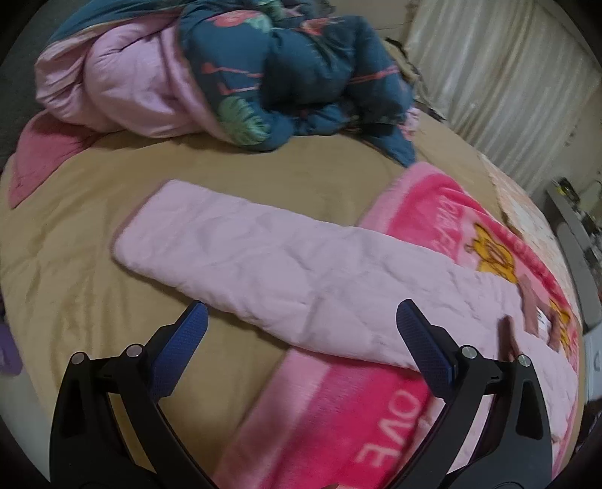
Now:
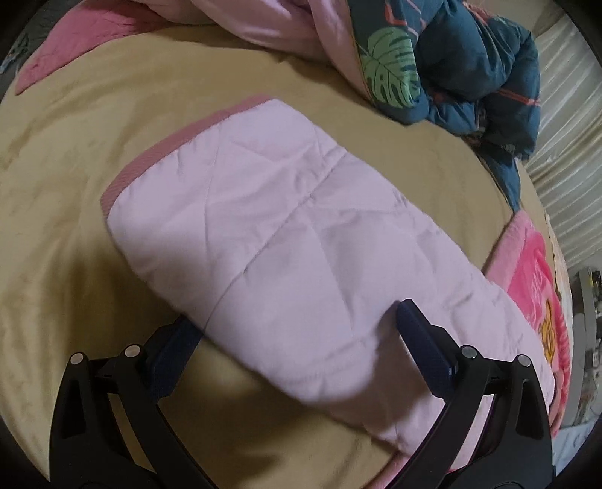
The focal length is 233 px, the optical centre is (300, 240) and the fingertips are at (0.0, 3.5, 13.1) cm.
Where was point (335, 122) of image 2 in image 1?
[214, 176]
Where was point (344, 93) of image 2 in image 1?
[223, 149]
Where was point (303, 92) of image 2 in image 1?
[193, 162]
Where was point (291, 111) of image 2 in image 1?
[178, 185]
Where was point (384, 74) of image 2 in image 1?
[237, 127]
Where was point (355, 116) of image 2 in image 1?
[231, 163]
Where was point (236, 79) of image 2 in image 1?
[155, 170]
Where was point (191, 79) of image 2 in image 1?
[130, 179]
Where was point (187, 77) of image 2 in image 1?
[127, 178]
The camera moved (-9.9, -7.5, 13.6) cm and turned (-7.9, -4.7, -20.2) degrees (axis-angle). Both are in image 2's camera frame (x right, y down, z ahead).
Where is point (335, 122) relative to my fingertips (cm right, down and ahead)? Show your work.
Match in image 1: (214, 176)
Lens distortion: too large to triangulate
Depth ≈ 22.0 cm
Right of the camera ≈ 3.6 cm
Down from the camera ≈ -12.3 cm
From the fingertips = (right, down, depth) - fingertips = (3.6, -12.3, 22.0) - (0.0, 3.5, 13.1) = (3.6, -15.8, 8.9) cm
Between the fingers? no
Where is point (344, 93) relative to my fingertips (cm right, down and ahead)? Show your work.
Match in image 1: (223, 149)
Lens distortion: too large to triangulate
Depth ≈ 25.9 cm
Right of the camera ≈ 5.9 cm
Down from the camera ≈ -19.3 cm
From the fingertips = (right, down, depth) - fingertips = (5.9, -19.3, 25.9) - (0.0, 3.5, 13.1) = (5.9, -22.8, 12.8) cm
Between the fingers? no
